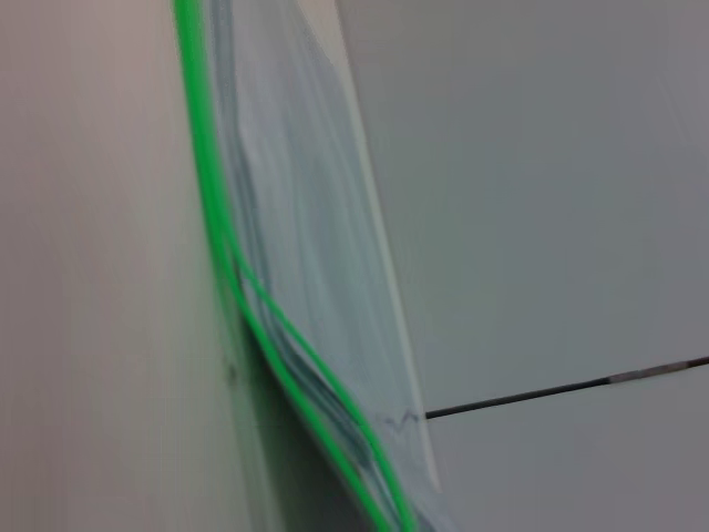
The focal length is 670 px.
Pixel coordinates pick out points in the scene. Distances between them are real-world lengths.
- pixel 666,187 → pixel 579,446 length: 16.6 cm
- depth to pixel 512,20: 45.8 cm
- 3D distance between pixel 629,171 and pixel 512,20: 13.0 cm
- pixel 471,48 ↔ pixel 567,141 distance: 9.2 cm
